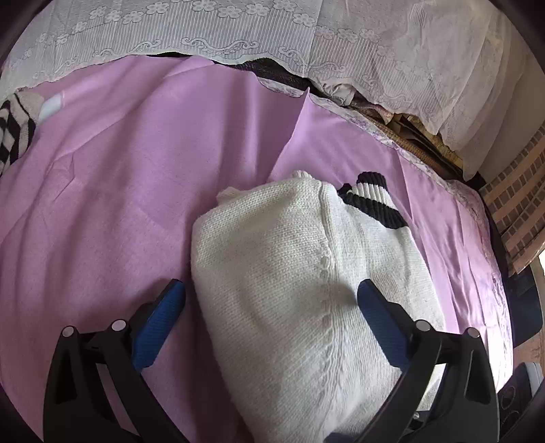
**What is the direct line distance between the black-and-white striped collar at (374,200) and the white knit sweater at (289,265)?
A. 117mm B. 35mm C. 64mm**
A. 117mm

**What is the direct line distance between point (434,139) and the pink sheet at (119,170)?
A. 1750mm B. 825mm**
B. 825mm

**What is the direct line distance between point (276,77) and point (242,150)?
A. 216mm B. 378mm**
B. 378mm

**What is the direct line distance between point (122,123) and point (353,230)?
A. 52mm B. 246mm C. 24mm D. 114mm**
B. 246mm

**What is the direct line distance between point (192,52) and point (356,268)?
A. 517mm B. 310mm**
A. 517mm

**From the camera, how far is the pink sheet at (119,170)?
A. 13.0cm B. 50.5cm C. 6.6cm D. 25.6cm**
A. 13.0cm

